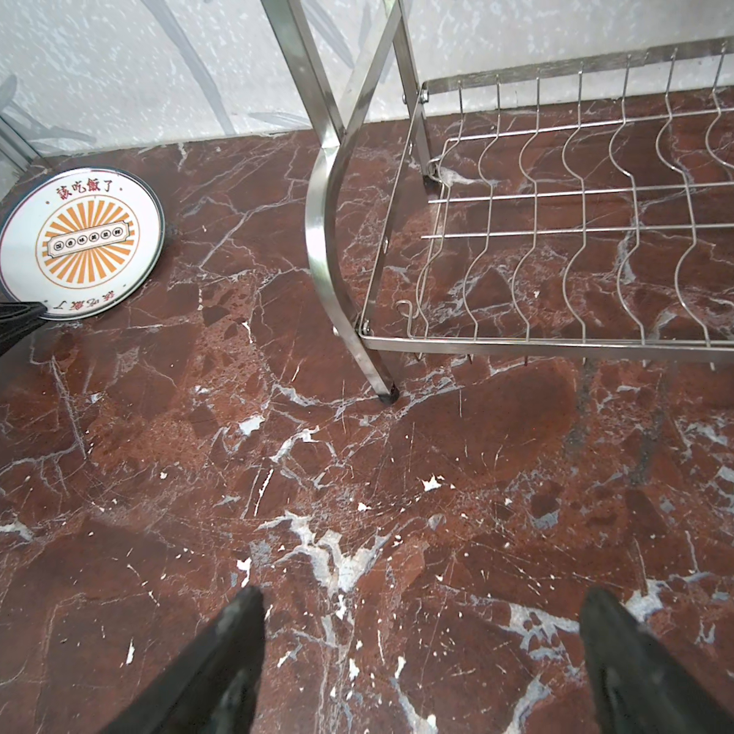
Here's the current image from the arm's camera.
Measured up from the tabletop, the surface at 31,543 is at 0 millimetres.
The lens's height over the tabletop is 279 millimetres.
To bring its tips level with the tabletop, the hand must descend 174 millimetres.
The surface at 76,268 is 16 millimetres above the tabletop.
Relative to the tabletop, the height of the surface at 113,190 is 32 millimetres.
